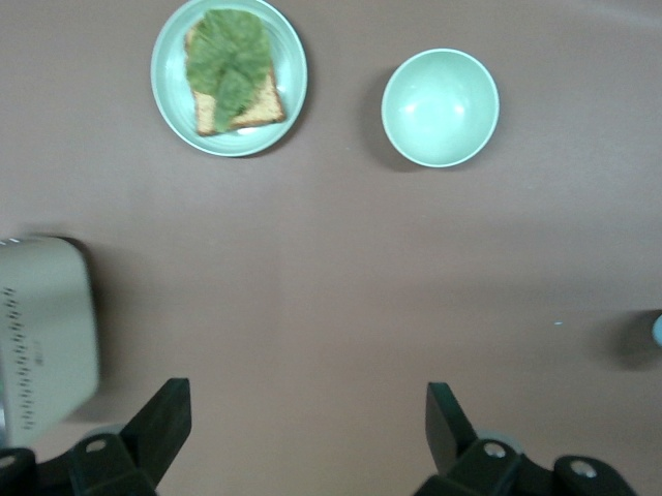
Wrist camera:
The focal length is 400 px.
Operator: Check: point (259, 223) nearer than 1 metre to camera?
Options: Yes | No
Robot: Yes
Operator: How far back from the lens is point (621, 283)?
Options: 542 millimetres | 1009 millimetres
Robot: 542 millimetres
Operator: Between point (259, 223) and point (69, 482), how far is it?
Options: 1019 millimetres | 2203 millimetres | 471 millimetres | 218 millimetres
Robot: 471 millimetres
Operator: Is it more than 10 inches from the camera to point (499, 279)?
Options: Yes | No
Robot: Yes
